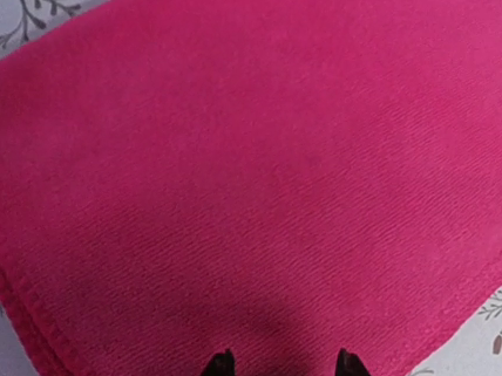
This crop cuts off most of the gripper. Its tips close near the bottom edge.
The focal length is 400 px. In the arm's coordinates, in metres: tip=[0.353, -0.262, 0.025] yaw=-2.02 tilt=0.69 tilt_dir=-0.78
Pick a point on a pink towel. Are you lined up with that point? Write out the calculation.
Pink towel: at (286, 156)
Where the gripper would land if it went straight down: (276, 359)
Gap right in the image ≈ 0.004 m
Gap up in the image ≈ 0.059 m
Image right, in the arm's axes = (cos(yaw), sin(yaw)) = (cos(-2.02), sin(-2.02)) = (-0.434, -0.901)
Image up, in the arm's axes = (-sin(yaw), cos(yaw)) = (0.901, -0.434)
Move = gap right × image right + gap up × image up = 0.004 × (-0.434, -0.901) + 0.059 × (0.901, -0.434) = (0.051, -0.029) m
Target = tip + move = (0.353, -0.262) + (0.051, -0.029) = (0.404, -0.291) m
Distance to move = √(0.051² + (-0.029)²) = 0.059 m
Lined up (within 0.02 m)? 0.059 ≥ 0.02, so no
